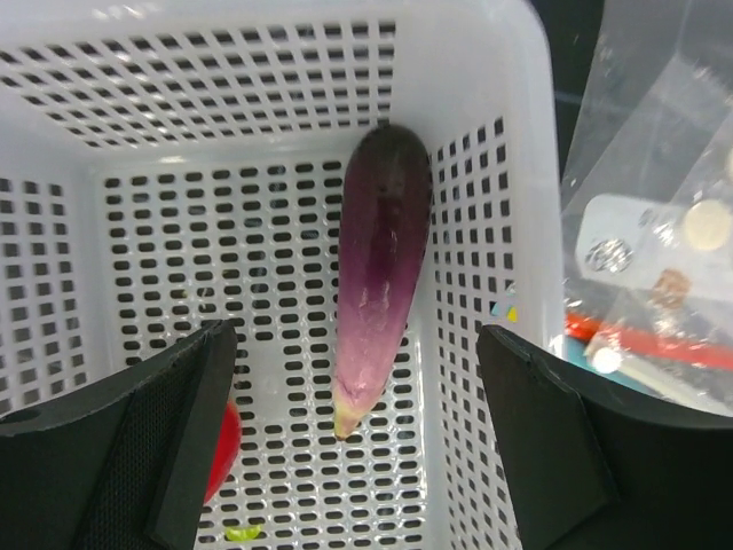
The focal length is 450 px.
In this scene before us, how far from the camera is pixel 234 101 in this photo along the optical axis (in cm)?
21.6

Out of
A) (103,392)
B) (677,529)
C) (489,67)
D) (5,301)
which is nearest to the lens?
(677,529)

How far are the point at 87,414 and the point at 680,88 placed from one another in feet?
1.060

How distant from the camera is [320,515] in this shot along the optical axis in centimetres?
27.8

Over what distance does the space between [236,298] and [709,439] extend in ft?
0.814

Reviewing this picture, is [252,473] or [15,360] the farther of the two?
[252,473]

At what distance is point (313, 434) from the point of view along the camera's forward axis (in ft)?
0.903

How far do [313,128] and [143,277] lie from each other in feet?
0.442

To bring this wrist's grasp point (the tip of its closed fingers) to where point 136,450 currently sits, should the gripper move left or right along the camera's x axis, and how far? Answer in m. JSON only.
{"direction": "left", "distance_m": 0.039}

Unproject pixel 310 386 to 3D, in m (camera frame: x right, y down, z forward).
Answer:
(-0.034, 0.066, 0.273)

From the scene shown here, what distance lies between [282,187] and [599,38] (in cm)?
20.4

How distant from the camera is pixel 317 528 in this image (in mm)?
279

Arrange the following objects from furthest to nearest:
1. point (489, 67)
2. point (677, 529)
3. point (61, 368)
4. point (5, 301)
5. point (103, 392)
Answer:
1. point (61, 368)
2. point (5, 301)
3. point (489, 67)
4. point (103, 392)
5. point (677, 529)

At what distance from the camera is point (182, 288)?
26.9cm

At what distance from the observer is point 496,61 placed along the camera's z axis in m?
0.159

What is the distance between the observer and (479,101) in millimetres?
175

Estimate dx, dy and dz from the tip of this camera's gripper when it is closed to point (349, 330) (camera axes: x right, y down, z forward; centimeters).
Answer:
(-0.6, 0.9, 8.4)

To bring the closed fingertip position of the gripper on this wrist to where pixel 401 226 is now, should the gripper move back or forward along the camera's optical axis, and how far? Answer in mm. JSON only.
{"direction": "forward", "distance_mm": 73}

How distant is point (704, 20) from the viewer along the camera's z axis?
0.840ft

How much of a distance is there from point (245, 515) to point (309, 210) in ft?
0.631

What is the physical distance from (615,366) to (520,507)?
19.0 centimetres

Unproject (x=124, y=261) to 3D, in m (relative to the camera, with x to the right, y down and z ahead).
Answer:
(-0.146, -0.009, 0.269)

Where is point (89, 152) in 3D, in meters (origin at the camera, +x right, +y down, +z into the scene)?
(-0.151, -0.068, 0.242)

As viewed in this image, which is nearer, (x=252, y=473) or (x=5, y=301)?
(x=5, y=301)

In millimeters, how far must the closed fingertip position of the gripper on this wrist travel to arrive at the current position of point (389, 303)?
80

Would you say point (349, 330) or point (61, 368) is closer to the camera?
point (349, 330)

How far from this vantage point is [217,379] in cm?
12.8
